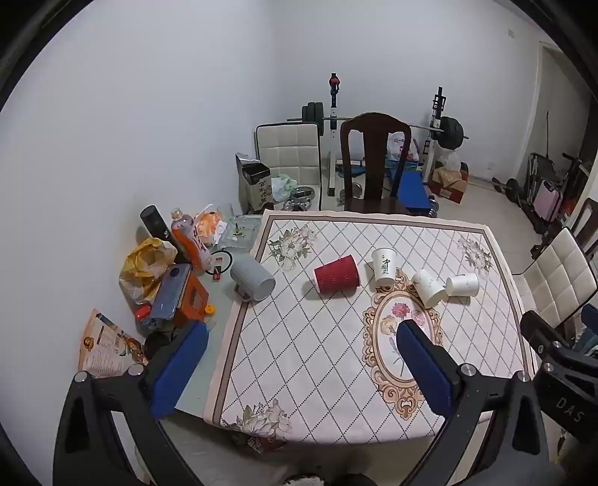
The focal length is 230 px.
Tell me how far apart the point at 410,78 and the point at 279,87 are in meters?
1.228

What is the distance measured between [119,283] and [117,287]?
1.3cm

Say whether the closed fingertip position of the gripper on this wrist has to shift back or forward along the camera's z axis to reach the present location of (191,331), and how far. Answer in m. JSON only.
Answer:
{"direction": "back", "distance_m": 0.031}

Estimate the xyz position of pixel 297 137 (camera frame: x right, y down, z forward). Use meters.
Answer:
(-0.021, -0.714, 1.293)

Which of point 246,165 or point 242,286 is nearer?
point 242,286

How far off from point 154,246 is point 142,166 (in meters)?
0.236

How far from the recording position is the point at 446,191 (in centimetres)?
190.7

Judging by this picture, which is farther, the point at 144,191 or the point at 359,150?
the point at 359,150

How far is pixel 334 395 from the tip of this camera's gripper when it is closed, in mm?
403

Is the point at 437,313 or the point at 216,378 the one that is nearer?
the point at 216,378

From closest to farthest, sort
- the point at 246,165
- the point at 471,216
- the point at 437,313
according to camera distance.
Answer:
the point at 437,313
the point at 246,165
the point at 471,216

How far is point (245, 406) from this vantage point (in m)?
0.411

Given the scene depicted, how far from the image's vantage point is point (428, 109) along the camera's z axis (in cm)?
168.7

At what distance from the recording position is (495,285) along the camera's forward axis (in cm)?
53.8

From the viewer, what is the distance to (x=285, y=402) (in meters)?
0.416

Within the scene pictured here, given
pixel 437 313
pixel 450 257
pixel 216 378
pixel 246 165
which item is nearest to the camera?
pixel 216 378

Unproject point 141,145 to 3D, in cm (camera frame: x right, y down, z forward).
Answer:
(-44.5, -29.8, 47.0)

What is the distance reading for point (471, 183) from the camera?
7.082 feet

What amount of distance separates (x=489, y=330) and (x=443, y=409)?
0.630 metres

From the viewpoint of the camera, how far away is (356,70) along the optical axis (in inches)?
60.14

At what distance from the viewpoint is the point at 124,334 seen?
1.414 ft

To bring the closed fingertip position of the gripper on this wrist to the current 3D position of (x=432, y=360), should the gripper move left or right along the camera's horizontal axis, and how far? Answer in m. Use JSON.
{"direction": "right", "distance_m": 0.057}

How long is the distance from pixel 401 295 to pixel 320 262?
0.817 feet

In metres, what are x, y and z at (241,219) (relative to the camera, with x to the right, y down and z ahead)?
(-0.213, -0.118, 0.793)

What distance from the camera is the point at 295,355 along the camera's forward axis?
0.488 metres

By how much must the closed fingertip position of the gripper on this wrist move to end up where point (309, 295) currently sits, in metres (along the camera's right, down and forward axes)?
(0.022, 0.079, 0.462)

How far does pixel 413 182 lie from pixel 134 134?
6.321 ft
